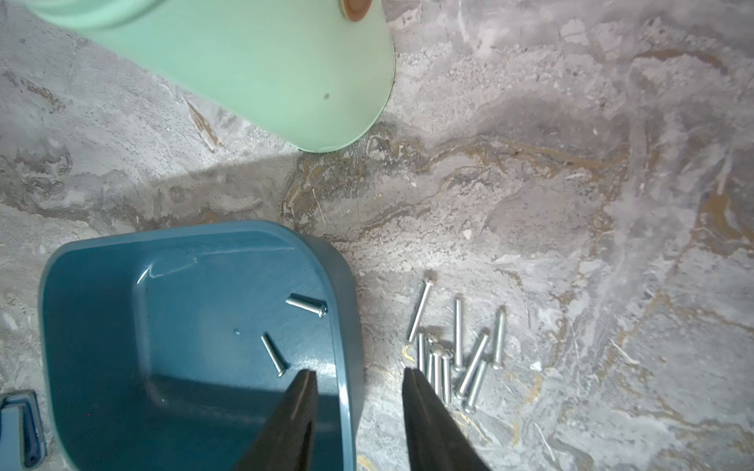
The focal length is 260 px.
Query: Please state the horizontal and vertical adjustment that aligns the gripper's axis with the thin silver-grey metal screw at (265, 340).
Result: Left: 80 millimeters / down: 80 millimeters.
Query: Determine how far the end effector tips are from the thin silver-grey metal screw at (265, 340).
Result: Approximately 146 millimeters.
